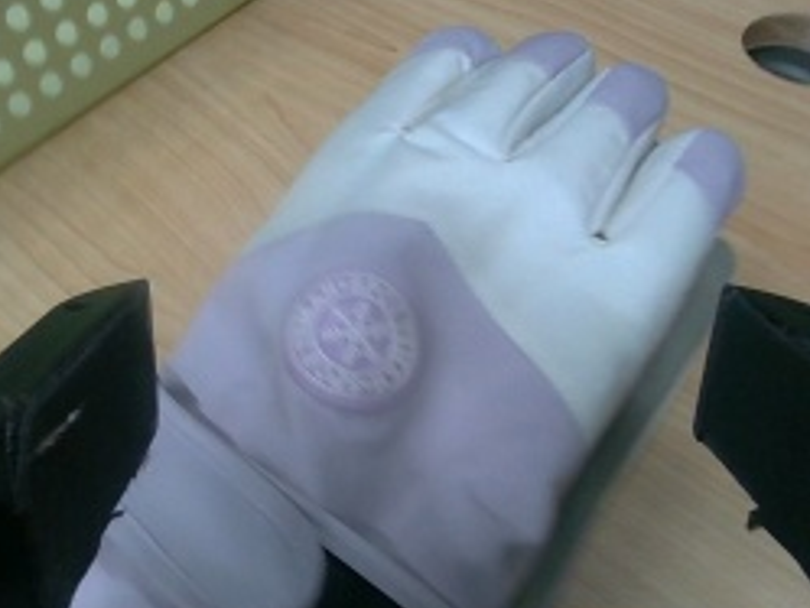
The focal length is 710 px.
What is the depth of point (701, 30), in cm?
31.3
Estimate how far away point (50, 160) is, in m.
0.29
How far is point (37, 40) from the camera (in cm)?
26.6
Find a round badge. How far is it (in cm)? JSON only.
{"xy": [349, 323], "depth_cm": 14.5}
